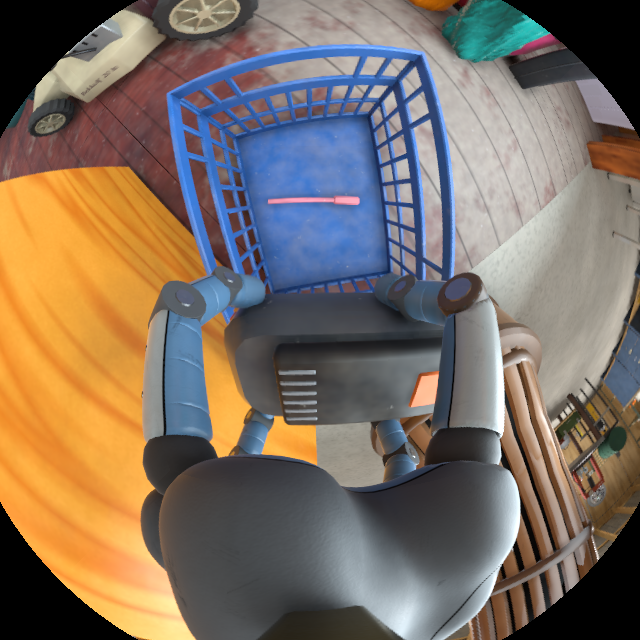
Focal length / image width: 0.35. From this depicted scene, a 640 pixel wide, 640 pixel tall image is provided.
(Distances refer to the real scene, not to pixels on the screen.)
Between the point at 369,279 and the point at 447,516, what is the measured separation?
1.910ft

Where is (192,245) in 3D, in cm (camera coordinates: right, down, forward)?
(-29.8, -17.4, 44.0)

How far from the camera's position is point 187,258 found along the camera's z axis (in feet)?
1.316

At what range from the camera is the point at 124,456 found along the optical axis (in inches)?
5.03

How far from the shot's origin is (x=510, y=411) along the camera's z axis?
349 millimetres

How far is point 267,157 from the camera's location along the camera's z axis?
1.322 feet

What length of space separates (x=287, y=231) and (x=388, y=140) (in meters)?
0.309

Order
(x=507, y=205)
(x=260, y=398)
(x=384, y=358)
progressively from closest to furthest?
(x=384, y=358)
(x=260, y=398)
(x=507, y=205)

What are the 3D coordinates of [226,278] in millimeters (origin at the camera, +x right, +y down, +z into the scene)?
(-51, -23, 113)

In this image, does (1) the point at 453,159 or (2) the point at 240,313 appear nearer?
(2) the point at 240,313

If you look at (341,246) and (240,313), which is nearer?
(240,313)

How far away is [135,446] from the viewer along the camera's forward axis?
14.5cm

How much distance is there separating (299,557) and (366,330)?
11.3 cm

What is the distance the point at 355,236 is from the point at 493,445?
20.96 inches

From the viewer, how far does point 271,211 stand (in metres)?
0.472

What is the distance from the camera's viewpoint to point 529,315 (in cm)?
67.0

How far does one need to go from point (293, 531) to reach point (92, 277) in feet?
1.184

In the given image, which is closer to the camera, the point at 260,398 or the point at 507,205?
the point at 260,398

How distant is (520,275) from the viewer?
1.886 feet

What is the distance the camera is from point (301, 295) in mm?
154

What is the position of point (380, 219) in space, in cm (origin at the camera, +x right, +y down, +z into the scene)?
(14.8, -24.6, 49.1)

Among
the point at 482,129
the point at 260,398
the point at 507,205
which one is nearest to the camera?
the point at 260,398

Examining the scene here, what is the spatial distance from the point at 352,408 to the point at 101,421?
24.3 centimetres
